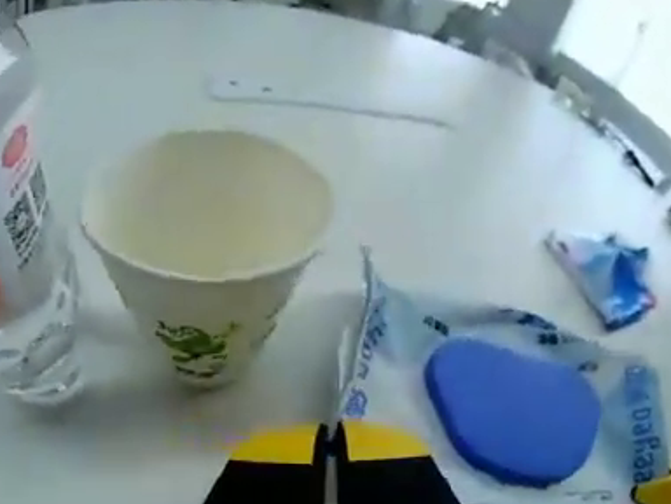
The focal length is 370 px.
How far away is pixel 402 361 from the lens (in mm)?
158

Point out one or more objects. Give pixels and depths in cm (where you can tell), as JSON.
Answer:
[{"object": "clear plastic bag", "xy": [561, 359]}, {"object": "paper cup", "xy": [207, 245], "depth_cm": 13.8}, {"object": "long white strip", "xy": [325, 102], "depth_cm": 36.3}]

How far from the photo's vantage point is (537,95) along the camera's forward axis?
906 millimetres

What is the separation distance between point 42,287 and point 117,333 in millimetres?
69

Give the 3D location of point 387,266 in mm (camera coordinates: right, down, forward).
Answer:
(31, 9, 219)

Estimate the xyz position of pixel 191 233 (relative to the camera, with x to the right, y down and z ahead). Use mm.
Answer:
(-54, -7, 132)

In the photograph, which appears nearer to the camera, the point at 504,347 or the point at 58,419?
the point at 58,419

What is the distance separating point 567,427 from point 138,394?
0.653 feet

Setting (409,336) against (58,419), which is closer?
(58,419)

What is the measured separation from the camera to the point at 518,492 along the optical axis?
12.3 cm

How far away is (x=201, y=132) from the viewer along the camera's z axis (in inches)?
4.64

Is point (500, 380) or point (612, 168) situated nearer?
point (500, 380)

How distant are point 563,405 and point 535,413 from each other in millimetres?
23

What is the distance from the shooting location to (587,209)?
40.5 centimetres

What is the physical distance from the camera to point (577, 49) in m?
1.94

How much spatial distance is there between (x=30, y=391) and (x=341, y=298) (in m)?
0.15

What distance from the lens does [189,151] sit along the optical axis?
11.7cm

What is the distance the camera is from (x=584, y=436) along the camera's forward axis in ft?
0.46
